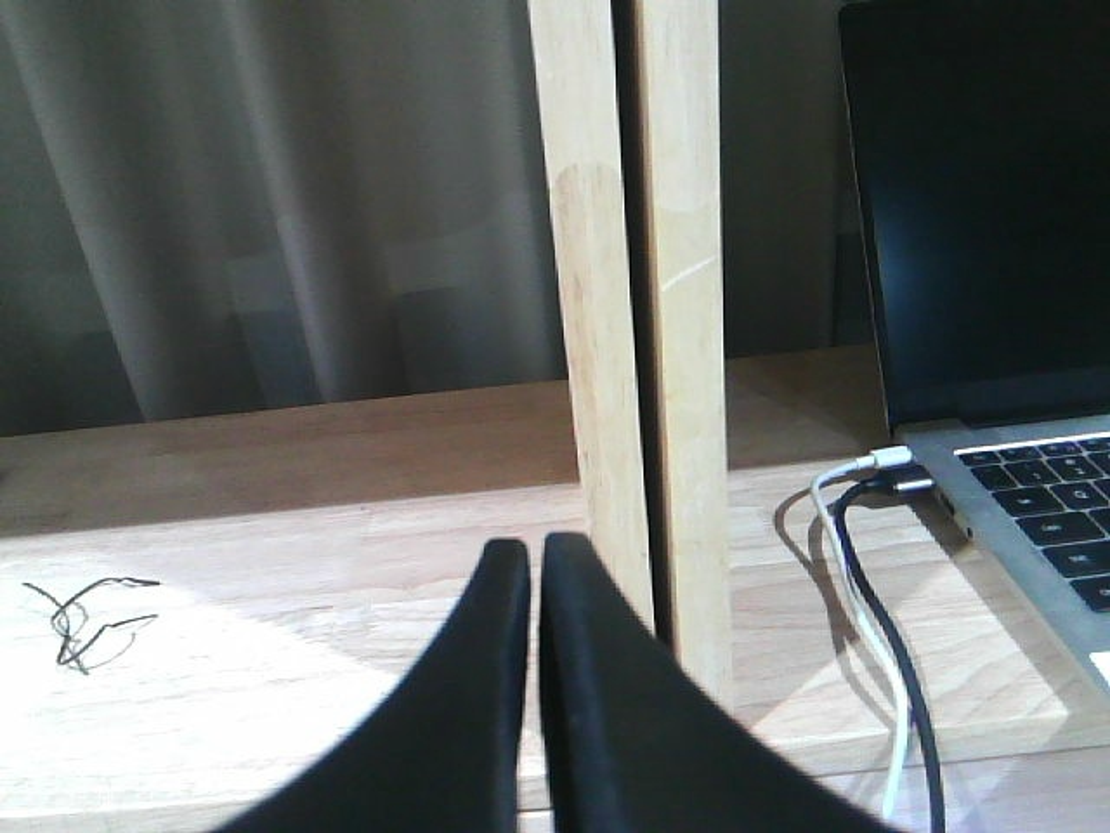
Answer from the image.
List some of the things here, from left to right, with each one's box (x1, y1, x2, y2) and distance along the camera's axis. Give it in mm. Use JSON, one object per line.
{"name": "gray curtain", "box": [0, 0, 564, 434], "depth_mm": 662}
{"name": "wooden post", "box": [529, 0, 654, 626], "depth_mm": 196}
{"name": "wooden post", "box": [633, 0, 732, 706], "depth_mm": 196}
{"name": "silver laptop", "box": [839, 0, 1110, 692], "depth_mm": 435}

